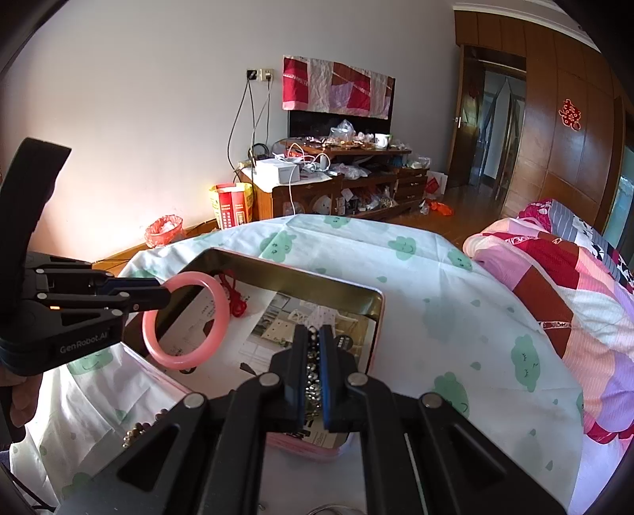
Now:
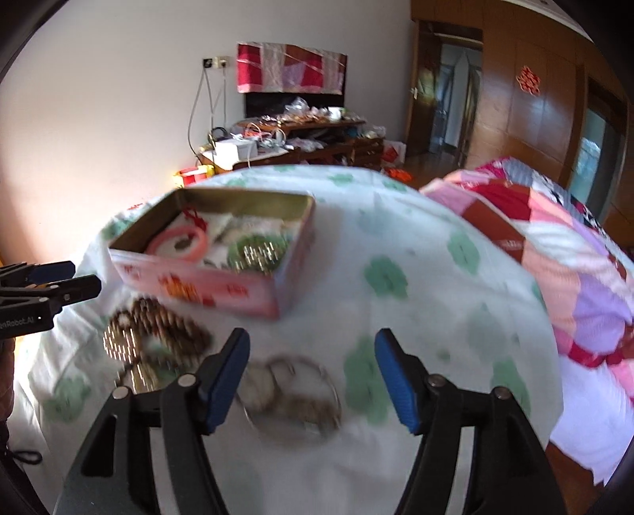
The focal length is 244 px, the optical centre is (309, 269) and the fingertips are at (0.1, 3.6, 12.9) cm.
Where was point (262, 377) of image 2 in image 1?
out of view
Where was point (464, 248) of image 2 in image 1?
[527, 357]
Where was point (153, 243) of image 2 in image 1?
[176, 323]
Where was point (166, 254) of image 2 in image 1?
[192, 341]
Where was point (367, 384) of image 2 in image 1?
out of view
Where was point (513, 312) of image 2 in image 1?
[556, 436]
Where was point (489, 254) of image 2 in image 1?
[548, 365]
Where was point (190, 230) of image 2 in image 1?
[224, 308]
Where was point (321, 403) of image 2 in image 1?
out of view
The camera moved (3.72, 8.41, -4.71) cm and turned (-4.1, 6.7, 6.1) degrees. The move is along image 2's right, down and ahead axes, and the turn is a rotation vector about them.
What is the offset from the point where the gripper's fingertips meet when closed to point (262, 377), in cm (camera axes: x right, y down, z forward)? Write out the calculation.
In image 1: out of view, so can't triangulate
Estimated depth ~ 15.4 cm
Right of the camera ~ -3.3 cm
Down from the camera ~ 7.4 cm
Offset = (right, down, depth) - fingertips = (-3.3, 7.4, 15.4) - (0.1, 3.6, 12.9) = (-3.4, 3.8, 2.5) cm
Between the fingers? no
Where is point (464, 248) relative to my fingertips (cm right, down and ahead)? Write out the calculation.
In image 1: (527, 357)
Lens distortion: too large to triangulate
Estimated depth ~ 25.5 cm
Right of the camera ~ 19.2 cm
Down from the camera ~ -2.6 cm
Offset = (right, down, depth) - fingertips = (19.2, -2.6, 25.5) - (0.1, 3.6, 12.9) = (19.1, -6.2, 12.6) cm
Between the fingers? no
